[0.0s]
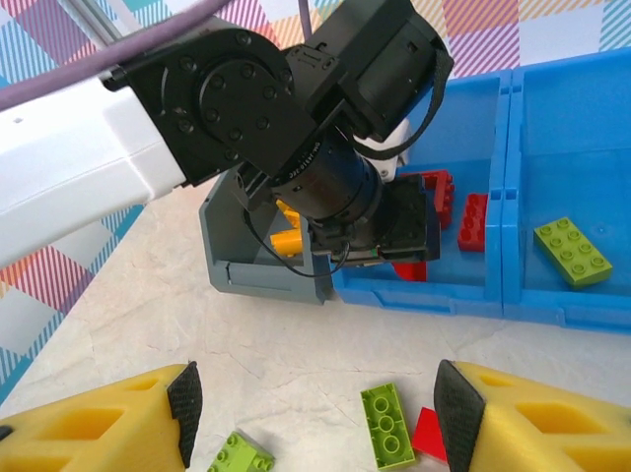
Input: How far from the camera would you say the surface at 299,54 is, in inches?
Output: The camera sees the surface at 299,54 at a depth of 9 in.
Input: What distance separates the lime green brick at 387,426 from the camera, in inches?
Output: The depth at the lime green brick at 387,426 is 13 in.
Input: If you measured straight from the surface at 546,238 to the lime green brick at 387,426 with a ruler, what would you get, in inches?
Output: The lime green brick at 387,426 lies at a distance from the surface at 546,238 of about 9 in.
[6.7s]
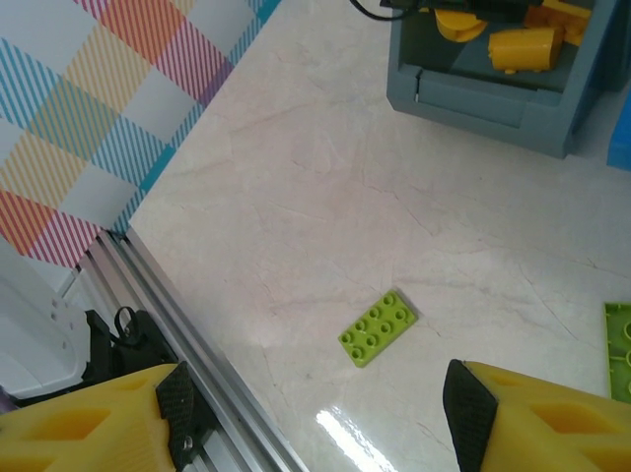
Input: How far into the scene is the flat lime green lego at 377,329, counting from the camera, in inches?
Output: The flat lime green lego at 377,329 sits 12 in from the camera.
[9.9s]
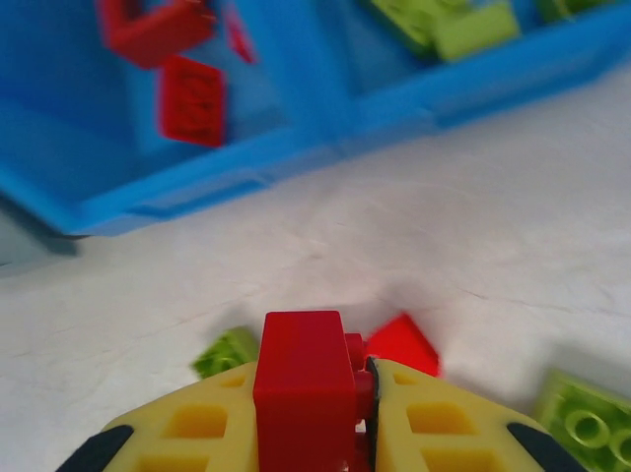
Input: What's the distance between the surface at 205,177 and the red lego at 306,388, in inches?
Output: The distance from the surface at 205,177 to the red lego at 306,388 is 5 in.
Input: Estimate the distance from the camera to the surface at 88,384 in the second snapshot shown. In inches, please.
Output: The surface at 88,384 in the second snapshot shown lies at roughly 13 in from the camera.
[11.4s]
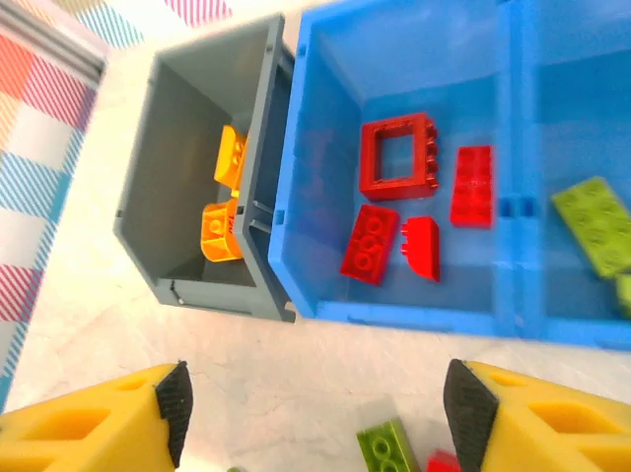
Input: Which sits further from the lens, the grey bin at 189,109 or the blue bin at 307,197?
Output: From the camera's viewpoint, the farther of the blue bin at 307,197 and the grey bin at 189,109 is the grey bin.
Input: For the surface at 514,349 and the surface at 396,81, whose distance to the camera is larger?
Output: Checking the surface at 514,349 against the surface at 396,81, the farther from the camera turns out to be the surface at 396,81.
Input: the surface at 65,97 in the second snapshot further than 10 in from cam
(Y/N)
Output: Y
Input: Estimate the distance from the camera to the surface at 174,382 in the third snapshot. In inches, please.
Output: Along the camera's viewing axis, the surface at 174,382 in the third snapshot is 10 in out.
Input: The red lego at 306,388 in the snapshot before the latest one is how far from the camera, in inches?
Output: In camera coordinates, the red lego at 306,388 in the snapshot before the latest one has a depth of 3 in.
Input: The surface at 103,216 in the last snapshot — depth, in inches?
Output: The range from the camera to the surface at 103,216 in the last snapshot is 22 in.
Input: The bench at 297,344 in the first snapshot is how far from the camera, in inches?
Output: Along the camera's viewing axis, the bench at 297,344 in the first snapshot is 17 in out.
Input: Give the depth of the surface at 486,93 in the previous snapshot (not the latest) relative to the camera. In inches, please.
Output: The image puts the surface at 486,93 in the previous snapshot (not the latest) at a depth of 6 in.
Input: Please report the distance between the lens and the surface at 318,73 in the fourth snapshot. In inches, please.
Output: Along the camera's viewing axis, the surface at 318,73 in the fourth snapshot is 12 in out.
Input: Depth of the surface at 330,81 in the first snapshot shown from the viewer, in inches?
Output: The depth at the surface at 330,81 in the first snapshot shown is 8 in.
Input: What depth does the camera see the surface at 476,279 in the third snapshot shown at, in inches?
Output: In camera coordinates, the surface at 476,279 in the third snapshot shown has a depth of 8 in.
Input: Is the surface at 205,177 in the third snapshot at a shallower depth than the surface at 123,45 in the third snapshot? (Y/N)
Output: Y
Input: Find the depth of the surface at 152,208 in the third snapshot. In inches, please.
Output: The image puts the surface at 152,208 in the third snapshot at a depth of 8 in.
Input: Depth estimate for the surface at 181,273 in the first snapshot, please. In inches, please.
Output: Measured from the camera, the surface at 181,273 in the first snapshot is 23 in away.
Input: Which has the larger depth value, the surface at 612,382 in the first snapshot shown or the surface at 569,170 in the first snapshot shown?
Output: In terms of distance to the camera, between the surface at 612,382 in the first snapshot shown and the surface at 569,170 in the first snapshot shown the larger belongs to the surface at 569,170 in the first snapshot shown.
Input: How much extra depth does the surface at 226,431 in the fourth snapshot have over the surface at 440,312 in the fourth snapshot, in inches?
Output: How much farther the surface at 226,431 in the fourth snapshot is than the surface at 440,312 in the fourth snapshot from the camera: 5 in.
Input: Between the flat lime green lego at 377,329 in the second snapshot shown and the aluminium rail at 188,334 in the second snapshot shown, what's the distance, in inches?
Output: The distance separating the flat lime green lego at 377,329 in the second snapshot shown and the aluminium rail at 188,334 in the second snapshot shown is roughly 9 in.
